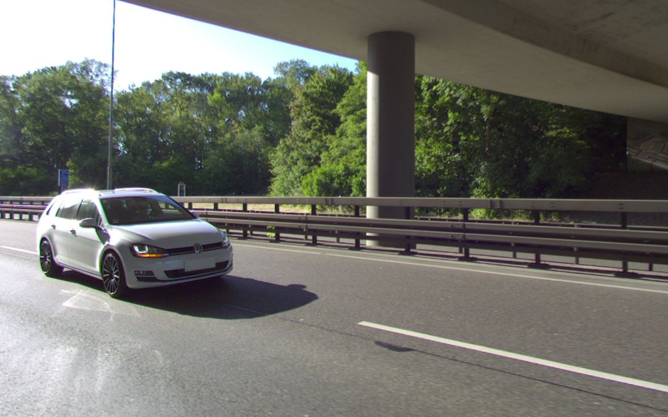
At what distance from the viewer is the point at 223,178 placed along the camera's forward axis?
78548 mm

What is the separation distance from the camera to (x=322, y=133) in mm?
50184

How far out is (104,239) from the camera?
8.07 metres

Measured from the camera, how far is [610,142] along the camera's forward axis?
29.7 meters

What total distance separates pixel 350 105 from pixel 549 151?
19.9m

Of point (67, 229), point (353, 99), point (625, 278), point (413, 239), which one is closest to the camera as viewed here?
point (625, 278)

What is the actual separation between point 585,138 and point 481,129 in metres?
8.41

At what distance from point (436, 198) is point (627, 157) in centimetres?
2395

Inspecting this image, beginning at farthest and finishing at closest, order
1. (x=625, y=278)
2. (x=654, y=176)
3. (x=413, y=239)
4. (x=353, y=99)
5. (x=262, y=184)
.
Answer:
(x=262, y=184) > (x=353, y=99) > (x=654, y=176) > (x=413, y=239) > (x=625, y=278)

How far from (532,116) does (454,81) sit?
12700mm

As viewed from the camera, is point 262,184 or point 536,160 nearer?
point 536,160

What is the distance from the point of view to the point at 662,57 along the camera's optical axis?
50.7ft

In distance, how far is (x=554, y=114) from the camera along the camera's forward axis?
27688 millimetres

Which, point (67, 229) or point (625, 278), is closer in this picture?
point (625, 278)

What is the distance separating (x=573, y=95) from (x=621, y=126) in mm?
13414

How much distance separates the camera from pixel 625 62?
14.8m

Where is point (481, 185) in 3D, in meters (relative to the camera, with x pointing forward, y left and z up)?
(27.83, -8.49, 1.31)

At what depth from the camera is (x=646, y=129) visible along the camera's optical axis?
85.9 ft

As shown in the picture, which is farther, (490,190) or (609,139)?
(609,139)

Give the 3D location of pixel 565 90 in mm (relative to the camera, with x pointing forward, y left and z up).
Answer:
(17768, -8602, 4270)

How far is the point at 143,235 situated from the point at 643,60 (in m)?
15.9

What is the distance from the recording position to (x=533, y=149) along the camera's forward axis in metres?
25.8

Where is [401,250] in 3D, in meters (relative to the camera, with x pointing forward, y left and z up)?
(10.60, -1.46, -0.90)
